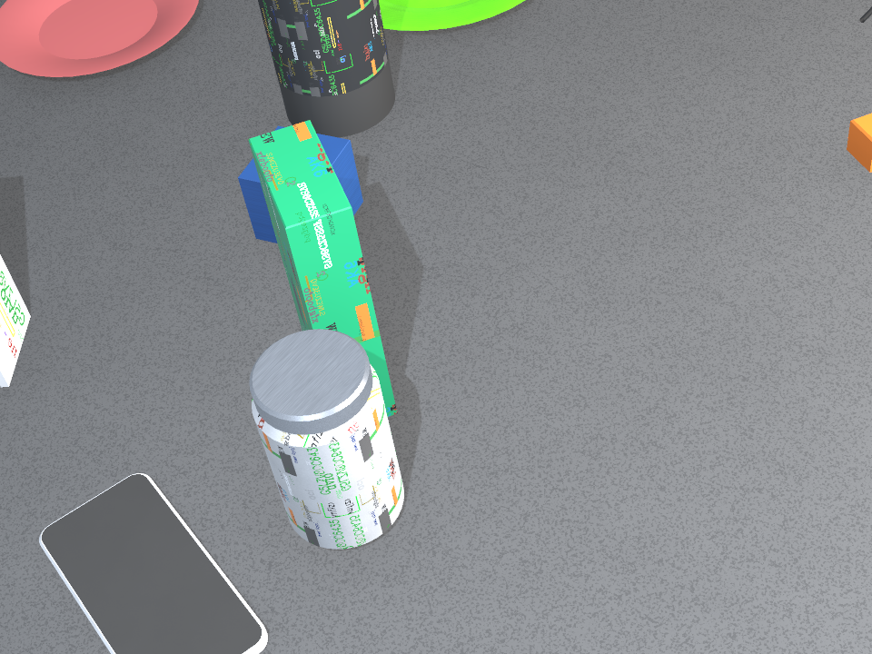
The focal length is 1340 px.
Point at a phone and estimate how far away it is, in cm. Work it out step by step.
Position in the image: (148, 577)
Edges: (97, 632), (205, 549)
Size in the image = sqrt((205 - 97)**2 + (632 - 549)**2) = 136 px
Physical size ~ 7.5 cm
Depth = focal length * physical size / size in the image = 1340 * 7.5 / 136 = 73.9 cm
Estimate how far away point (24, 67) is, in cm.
113.5
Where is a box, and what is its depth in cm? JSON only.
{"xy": [319, 241], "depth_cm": 72.6}
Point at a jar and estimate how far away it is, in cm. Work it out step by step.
Position in the image: (327, 438)
Edges: (268, 458), (387, 419)
Size in the image = sqrt((387 - 268)**2 + (458 - 419)**2) = 125 px
Physical size ~ 6.8 cm
Depth = focal length * physical size / size in the image = 1340 * 6.8 / 125 = 72.9 cm
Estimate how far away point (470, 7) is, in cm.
112.3
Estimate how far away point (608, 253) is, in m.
0.919
